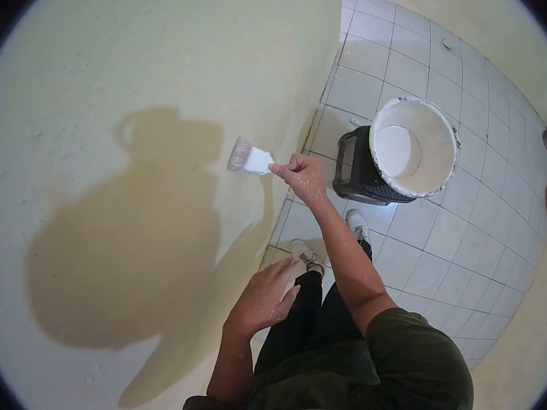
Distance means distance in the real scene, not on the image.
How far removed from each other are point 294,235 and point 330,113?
2.430 feet

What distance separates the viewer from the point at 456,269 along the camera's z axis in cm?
98.6

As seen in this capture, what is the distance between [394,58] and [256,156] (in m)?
1.242

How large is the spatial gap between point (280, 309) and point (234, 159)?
26.8 cm

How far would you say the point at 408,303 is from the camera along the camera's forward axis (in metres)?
1.087

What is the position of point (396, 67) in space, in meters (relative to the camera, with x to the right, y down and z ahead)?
(0.746, -0.855, 0.921)

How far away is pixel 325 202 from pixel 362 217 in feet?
2.671

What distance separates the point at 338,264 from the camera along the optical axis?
39.2 centimetres

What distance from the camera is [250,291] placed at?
1.127 feet

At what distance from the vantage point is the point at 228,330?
29.6cm

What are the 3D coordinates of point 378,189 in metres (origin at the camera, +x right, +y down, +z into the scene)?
(0.380, -0.058, 0.696)

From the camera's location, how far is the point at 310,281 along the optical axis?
38.96 inches

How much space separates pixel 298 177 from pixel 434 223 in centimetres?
115.3

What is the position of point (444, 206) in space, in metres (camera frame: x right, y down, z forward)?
(1.072, -0.003, 0.993)

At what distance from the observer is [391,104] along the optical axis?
46.7cm

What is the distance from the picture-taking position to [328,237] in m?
0.400

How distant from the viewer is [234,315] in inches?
12.11
